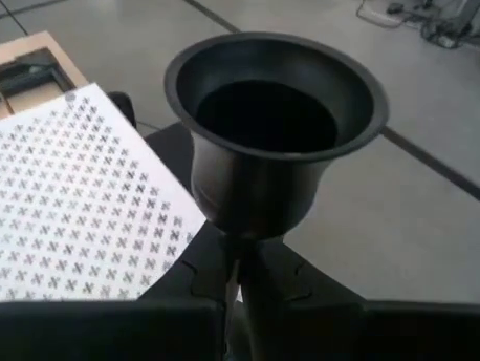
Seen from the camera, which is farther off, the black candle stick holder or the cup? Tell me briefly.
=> Farther: the black candle stick holder
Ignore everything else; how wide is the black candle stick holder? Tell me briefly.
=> About 41 millimeters.
